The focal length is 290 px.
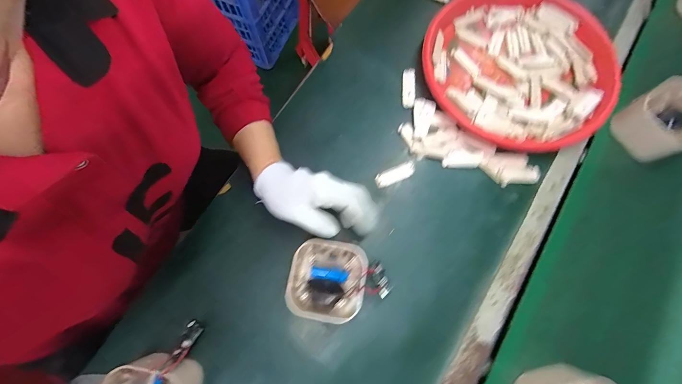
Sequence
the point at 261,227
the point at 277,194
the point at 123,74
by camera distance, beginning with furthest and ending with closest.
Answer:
the point at 261,227 > the point at 277,194 > the point at 123,74

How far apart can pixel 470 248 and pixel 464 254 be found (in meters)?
0.012

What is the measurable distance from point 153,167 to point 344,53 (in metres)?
0.386

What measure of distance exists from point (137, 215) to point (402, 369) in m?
0.352

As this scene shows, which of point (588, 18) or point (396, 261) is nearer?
point (396, 261)

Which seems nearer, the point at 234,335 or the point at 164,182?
the point at 164,182

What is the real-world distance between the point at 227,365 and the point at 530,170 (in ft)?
1.638

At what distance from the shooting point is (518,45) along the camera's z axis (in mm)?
504

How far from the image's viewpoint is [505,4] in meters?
0.527

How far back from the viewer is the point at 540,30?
0.499 meters

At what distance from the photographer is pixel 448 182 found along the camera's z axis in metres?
0.437

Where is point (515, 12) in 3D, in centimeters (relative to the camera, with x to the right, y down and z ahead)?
(30.8, -31.7, 51.9)

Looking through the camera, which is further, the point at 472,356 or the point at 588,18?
the point at 588,18

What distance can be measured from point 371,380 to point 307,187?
0.261 meters

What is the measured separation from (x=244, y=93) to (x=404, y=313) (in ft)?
1.194

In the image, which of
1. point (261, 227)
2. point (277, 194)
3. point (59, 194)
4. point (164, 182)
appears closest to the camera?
point (59, 194)

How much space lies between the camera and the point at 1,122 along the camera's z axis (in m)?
0.149

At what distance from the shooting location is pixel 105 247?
229 mm

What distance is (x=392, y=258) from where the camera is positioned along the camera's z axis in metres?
0.410

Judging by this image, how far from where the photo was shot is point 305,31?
1.165m

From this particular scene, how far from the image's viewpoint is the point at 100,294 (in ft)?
0.770

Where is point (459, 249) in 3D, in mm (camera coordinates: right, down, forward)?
(159, 77, 394)

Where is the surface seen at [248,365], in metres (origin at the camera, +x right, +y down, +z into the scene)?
(-0.119, 0.224, 0.381)
